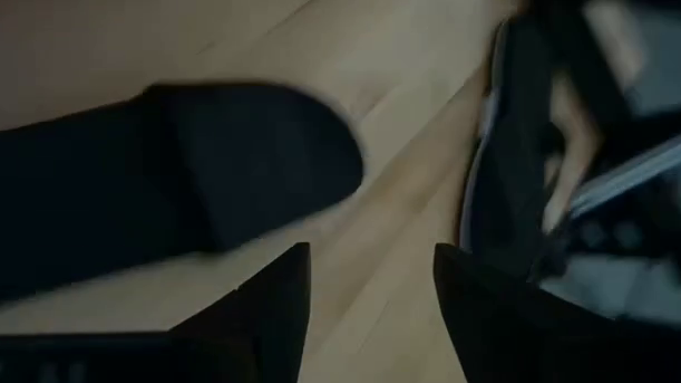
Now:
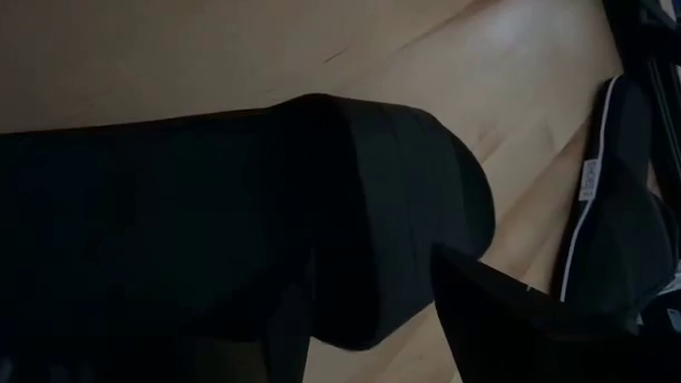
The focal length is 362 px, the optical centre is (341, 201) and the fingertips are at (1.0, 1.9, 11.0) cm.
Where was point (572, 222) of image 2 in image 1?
[473, 156]
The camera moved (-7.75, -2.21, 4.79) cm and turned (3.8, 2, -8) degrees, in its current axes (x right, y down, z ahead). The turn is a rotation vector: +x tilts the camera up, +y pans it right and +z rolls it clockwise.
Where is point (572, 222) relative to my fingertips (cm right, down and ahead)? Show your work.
Match in image 1: (473, 156)
Lens distortion: small
With the camera's turn undone = (473, 156) rotated by (-3.8, -2, 8) degrees = (462, 198)
Disparity in x = 462 - 572 = -110 px
Pixels from centre = 462 - 341 = 121 px
Depth = (focal length * move right - pixels from centre * move ahead) / disparity = (362 * (-7.75) - 121 * 4.79) / (-110) = (-2805.5 - 579.59) / (-110) = -3385.09 / (-110) = 30.8 cm
Right of the camera ≈ 19.9 cm
Down from the camera ≈ 1.9 cm
Offset = (right, down, depth) - fingertips = (19.9, 1.9, 30.8) - (1.0, 1.9, 11.0) = (18.9, 0.0, 19.8) cm
Is that point where the fingertips would close? no
